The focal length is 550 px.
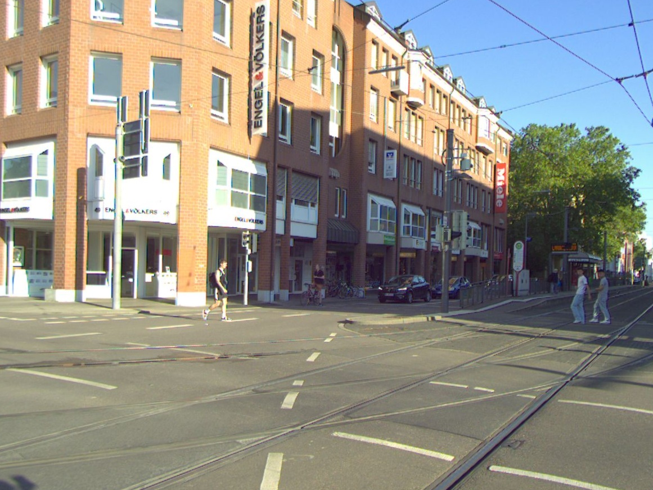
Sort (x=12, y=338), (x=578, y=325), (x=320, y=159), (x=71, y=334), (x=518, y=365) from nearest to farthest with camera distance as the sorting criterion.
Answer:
(x=518, y=365) < (x=12, y=338) < (x=71, y=334) < (x=578, y=325) < (x=320, y=159)

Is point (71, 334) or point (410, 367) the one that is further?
point (71, 334)

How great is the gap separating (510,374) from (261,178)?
1955cm

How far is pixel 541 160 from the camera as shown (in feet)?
224

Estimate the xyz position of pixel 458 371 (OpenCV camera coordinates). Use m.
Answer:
(1.88, 1.75, 8.04)

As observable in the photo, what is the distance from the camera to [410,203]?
1652 inches

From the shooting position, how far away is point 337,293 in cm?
3207

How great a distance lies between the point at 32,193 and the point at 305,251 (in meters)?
17.9

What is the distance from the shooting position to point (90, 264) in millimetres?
26585

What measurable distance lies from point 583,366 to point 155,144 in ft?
59.4

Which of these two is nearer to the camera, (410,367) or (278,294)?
(410,367)

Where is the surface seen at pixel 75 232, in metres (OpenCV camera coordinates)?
(-10.05, -0.51, 21.43)

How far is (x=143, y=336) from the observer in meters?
10.5

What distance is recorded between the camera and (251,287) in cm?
3226

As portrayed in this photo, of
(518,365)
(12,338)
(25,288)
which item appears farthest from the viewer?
(25,288)

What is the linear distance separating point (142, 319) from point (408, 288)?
18179 mm

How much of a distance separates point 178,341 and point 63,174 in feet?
47.3

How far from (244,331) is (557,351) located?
20.2 ft

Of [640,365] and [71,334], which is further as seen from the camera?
[71,334]

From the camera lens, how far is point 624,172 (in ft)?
244

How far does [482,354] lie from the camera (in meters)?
9.89

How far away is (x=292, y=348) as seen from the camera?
968cm

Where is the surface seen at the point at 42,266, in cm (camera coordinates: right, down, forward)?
(-1280, 90, 2399)
